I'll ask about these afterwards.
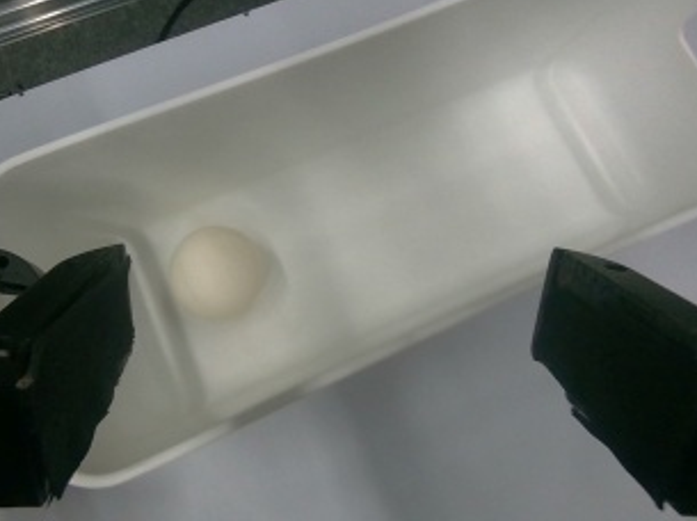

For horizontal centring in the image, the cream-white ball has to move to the right.
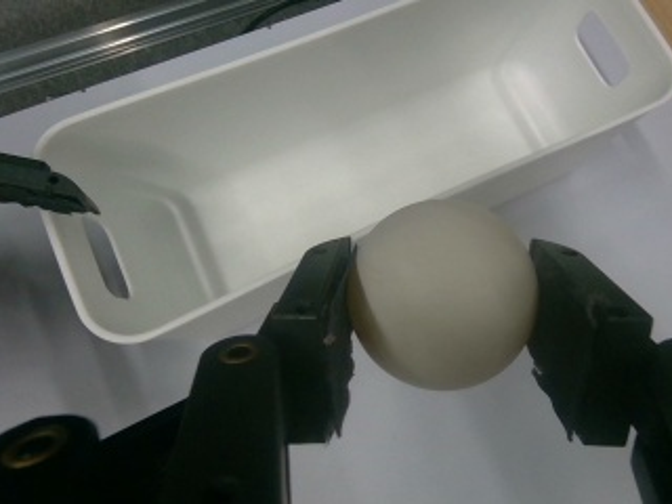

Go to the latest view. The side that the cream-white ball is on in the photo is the right.
